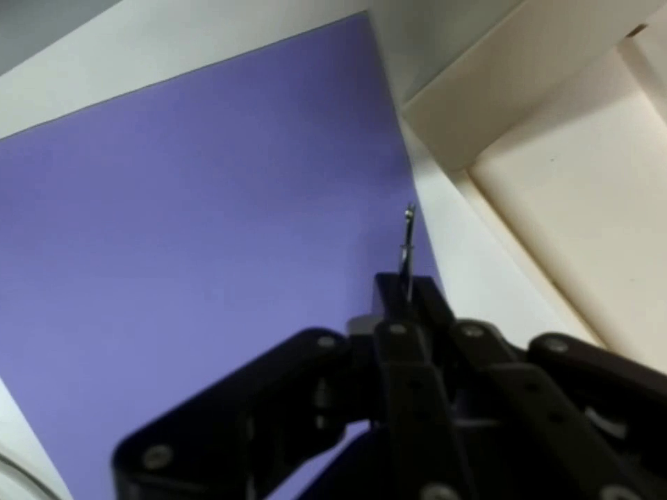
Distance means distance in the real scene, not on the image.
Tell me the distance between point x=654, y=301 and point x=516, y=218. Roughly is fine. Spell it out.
nine centimetres
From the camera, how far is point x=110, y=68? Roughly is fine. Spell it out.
twenty-four centimetres
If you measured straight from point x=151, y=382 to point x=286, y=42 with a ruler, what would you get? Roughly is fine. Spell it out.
twenty centimetres
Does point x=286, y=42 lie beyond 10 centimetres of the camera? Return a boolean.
true
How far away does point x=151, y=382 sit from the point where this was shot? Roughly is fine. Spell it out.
twenty-nine centimetres
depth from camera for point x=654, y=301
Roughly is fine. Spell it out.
twenty-seven centimetres
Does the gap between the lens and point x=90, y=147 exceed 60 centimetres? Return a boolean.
false
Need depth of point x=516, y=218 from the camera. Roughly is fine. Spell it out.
twenty-five centimetres
